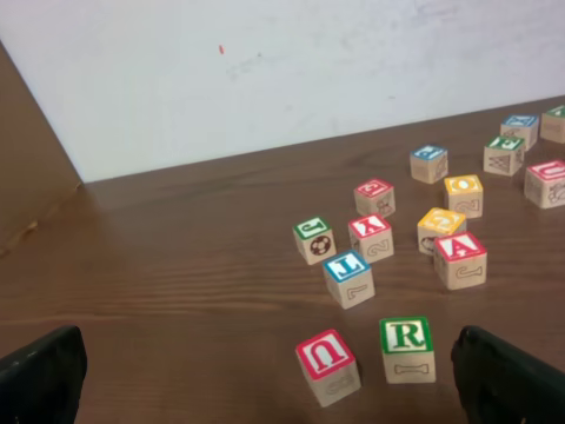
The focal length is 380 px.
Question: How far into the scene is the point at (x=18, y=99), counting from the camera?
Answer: Close to 614 mm.

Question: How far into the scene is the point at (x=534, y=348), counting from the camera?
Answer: Close to 249 mm.

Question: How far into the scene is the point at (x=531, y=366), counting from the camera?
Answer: Close to 72 mm.

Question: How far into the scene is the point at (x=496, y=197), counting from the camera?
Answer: Close to 386 mm.

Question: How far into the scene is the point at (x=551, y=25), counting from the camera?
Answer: Close to 494 mm.

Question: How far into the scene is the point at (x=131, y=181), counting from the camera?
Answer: Close to 668 mm.

